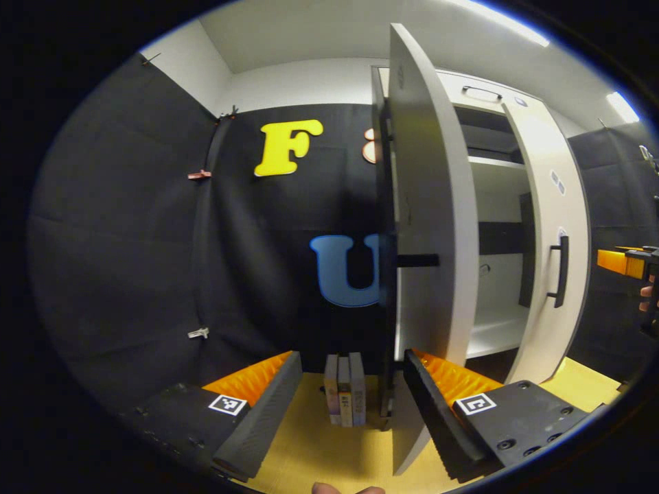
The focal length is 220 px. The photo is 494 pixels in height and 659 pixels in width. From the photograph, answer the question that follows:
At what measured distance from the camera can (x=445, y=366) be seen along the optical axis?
0.10m

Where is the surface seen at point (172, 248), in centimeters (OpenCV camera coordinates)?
(-56.0, 0.4, 63.6)

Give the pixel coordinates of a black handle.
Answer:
[419,260]

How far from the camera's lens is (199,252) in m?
0.76

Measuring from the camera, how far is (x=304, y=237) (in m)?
0.84

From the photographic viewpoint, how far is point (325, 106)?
850 millimetres

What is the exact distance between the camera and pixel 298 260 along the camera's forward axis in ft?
2.75

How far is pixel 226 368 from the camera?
764mm

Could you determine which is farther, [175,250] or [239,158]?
[239,158]

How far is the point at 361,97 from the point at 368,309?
1.12m

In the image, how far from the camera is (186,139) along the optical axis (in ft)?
2.09

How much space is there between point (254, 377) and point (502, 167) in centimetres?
56.2

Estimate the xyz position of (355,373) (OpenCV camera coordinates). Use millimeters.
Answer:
(58, 368, 473)

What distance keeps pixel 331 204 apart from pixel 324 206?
0.092 feet

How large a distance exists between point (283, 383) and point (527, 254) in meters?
0.79

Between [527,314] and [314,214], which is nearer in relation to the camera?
[527,314]

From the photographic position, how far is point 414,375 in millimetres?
107

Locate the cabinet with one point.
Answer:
[503, 97]

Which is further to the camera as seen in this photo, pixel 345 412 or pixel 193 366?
pixel 193 366
